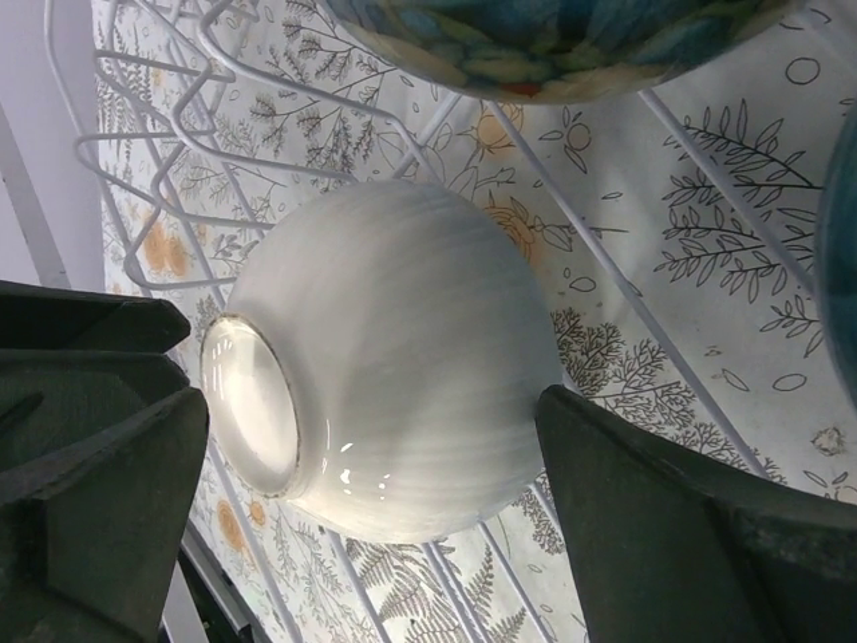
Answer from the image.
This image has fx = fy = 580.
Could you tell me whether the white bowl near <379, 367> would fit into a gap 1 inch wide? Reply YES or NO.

NO

